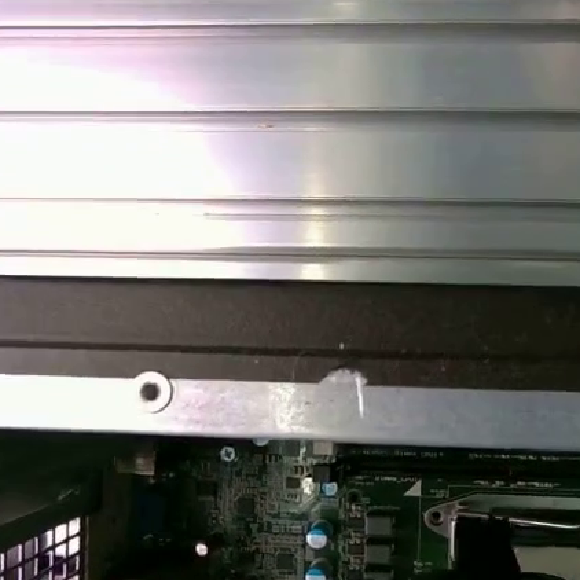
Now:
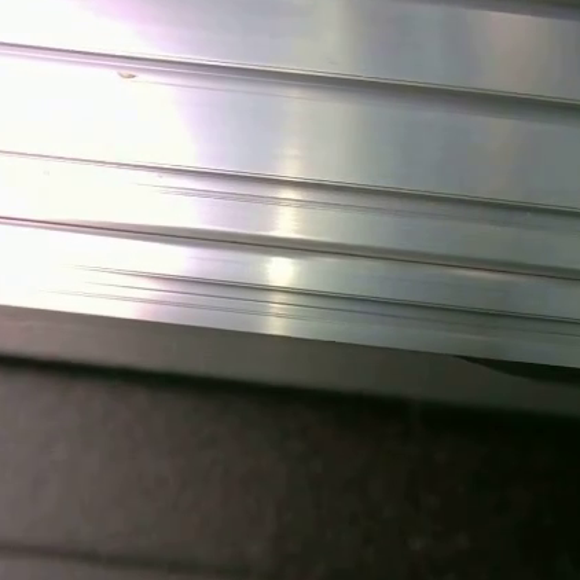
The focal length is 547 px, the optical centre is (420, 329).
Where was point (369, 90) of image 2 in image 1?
[443, 115]
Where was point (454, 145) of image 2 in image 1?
[516, 154]
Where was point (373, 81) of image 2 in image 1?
[446, 108]
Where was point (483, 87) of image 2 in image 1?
[537, 105]
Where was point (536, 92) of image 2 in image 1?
out of view
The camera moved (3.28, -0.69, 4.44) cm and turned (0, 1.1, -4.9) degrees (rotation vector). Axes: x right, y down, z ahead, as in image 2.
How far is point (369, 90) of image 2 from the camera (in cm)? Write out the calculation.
In image 1: (443, 115)
Lens distortion: small
With the camera's turn undone = (443, 115) rotated by (0, -1.1, 4.9) degrees = (451, 117)
Shift in x = 451 - 369 = 82 px
Pixels from centre = 451 - 420 = 31 px
Depth = (focal length × move right - pixels from centre × move ahead) / shift = (547 × 3.28 - 31 × 4.44) / 82 = (1794.16 - 137.64) / 82 = 1656.52 / 82 = 20.2 cm
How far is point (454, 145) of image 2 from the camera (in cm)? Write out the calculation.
In image 1: (516, 154)
Lens distortion: small
With the camera's turn undone = (516, 154) rotated by (0, -1.1, 4.9) degrees = (520, 163)
Shift in x = 520 - 454 = 66 px
Pixels from centre = 520 - 420 = 100 px
Depth = (focal length × move right - pixels from centre × move ahead) / shift = (547 × 3.28 - 100 × 4.44) / 66 = (1794.16 - 444) / 66 = 1350.16 / 66 = 20.5 cm
